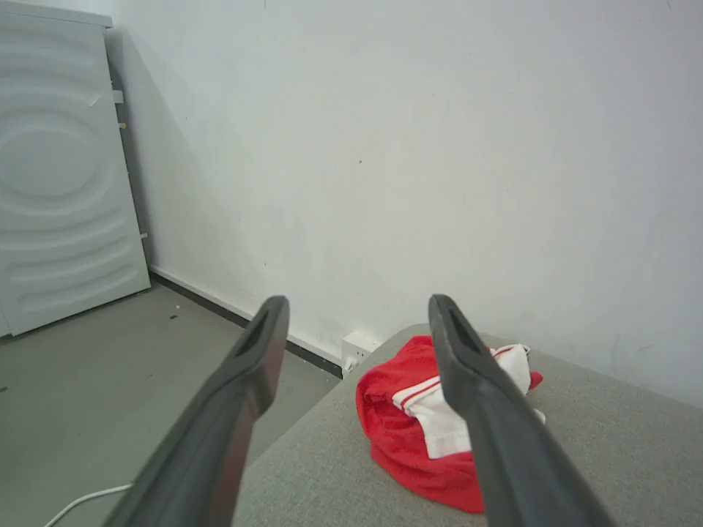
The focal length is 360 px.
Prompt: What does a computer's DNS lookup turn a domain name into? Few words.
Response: An IP address

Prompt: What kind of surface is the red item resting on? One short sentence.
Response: It's resting on a grey, textured surface.

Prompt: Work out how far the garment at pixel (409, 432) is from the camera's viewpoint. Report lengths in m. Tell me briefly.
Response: I'd estimate 0.324 m.

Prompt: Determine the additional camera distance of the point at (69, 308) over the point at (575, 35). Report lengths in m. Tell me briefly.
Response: About 0.758 m further away.

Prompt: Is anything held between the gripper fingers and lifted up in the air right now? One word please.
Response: No

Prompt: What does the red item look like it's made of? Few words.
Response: Soft fabric

